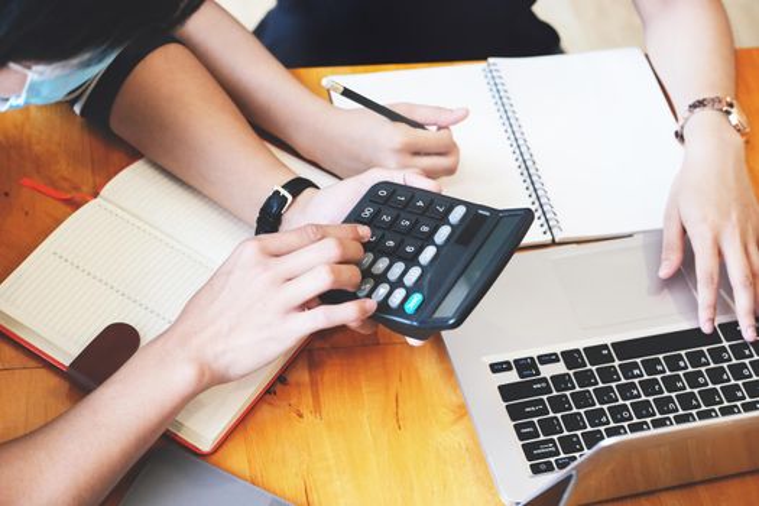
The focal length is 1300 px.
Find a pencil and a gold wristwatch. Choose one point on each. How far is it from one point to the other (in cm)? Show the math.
Pencil: pixel (369, 103), depth ≈ 121.9 cm
Gold wristwatch: pixel (720, 107), depth ≈ 128.1 cm
Offset in the image plane ≈ 34.6 cm
Depth offset = 128.1 - 121.9 = 6.2 cm
Distance = √(offset in the image plane² + depth offset²) = √(34.6² + 6.2²) = 35.2 cm
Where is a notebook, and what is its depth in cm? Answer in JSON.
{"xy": [552, 138], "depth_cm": 128.2}
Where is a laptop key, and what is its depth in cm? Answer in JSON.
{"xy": [525, 389], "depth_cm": 109.5}
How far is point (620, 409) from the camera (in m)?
1.09
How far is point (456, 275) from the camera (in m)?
1.05
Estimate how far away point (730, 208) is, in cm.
120.6
